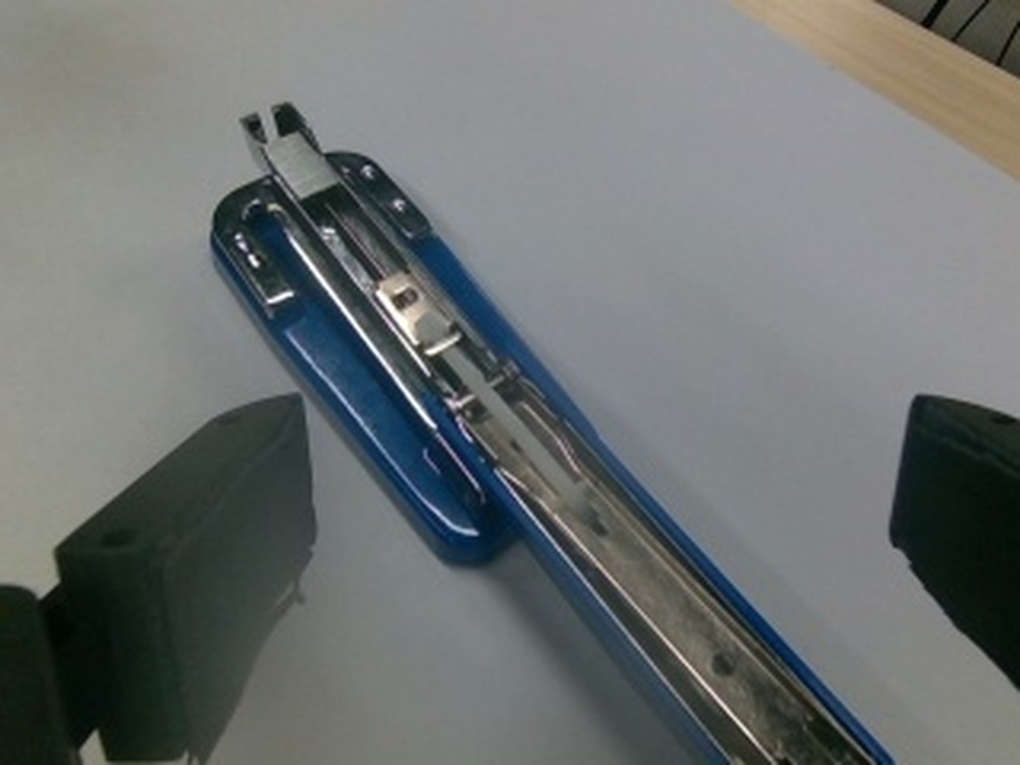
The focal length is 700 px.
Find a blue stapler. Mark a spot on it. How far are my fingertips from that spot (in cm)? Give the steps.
Where the fingertips would meet: pixel (595, 421), depth: about 11.2 cm
Blue stapler: pixel (384, 326), depth: about 16.9 cm
Forward = object depth - fingertip depth = 16.9 - 11.2 = 5.7 cm
Right of the fingertips: about -4.7 cm
Down from the fingertips: about -2.0 cm
Distance = sqrt(forward^2 + right^2 + down^2) = sqrt(5.7^2 + (-4.7)^2 + (-2.0)^2) = 7.7 cm
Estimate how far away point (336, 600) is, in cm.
16.1
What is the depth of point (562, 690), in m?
0.154
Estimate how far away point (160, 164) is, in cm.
23.1
